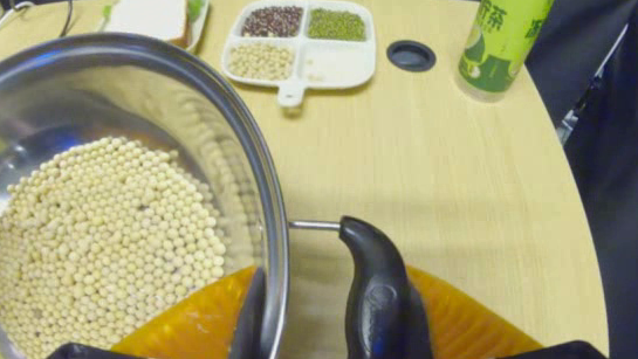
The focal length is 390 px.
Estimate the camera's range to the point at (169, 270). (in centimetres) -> 19.3
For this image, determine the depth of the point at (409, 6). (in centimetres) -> 44.5
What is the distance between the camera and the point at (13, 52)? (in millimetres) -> 392
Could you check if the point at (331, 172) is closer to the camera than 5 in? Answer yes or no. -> No.
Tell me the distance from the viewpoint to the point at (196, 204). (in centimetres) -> 21.0
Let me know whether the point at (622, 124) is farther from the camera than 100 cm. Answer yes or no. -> No.
